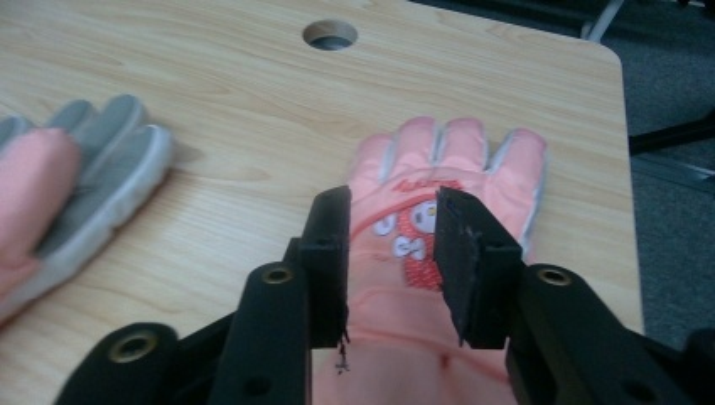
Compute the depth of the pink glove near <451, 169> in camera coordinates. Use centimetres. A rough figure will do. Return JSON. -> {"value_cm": 18}
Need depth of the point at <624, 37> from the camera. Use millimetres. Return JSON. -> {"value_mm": 1421}
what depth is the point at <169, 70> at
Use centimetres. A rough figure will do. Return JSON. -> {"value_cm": 29}
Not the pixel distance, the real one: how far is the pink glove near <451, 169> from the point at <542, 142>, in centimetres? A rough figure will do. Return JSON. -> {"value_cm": 6}
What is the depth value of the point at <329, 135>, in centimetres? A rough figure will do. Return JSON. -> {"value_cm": 26}
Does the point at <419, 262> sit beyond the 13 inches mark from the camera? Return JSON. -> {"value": false}
